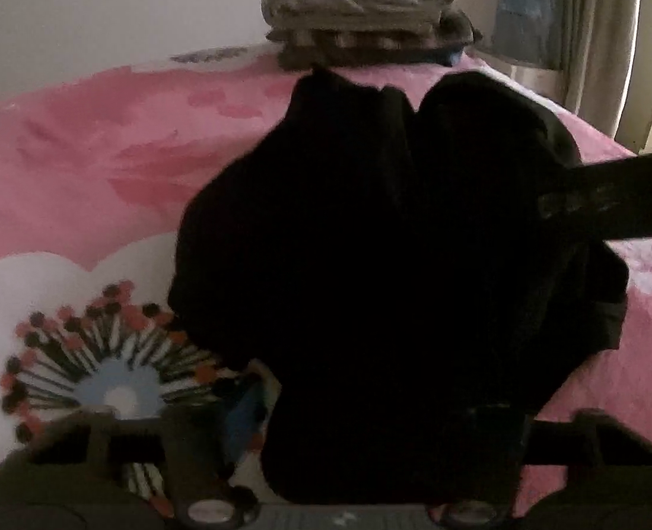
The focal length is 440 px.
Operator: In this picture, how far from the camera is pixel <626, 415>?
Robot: 153mm.
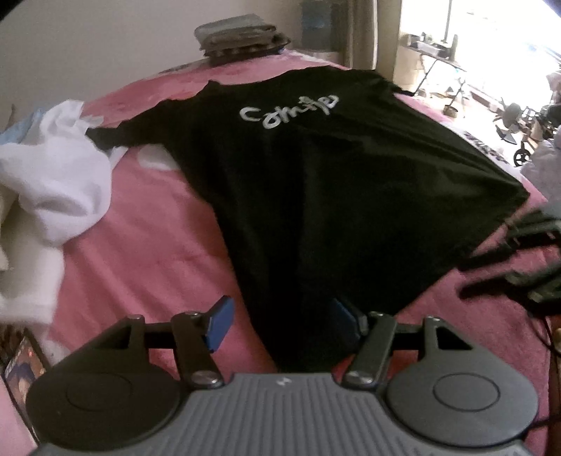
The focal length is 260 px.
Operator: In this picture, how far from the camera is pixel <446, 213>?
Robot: 253mm.
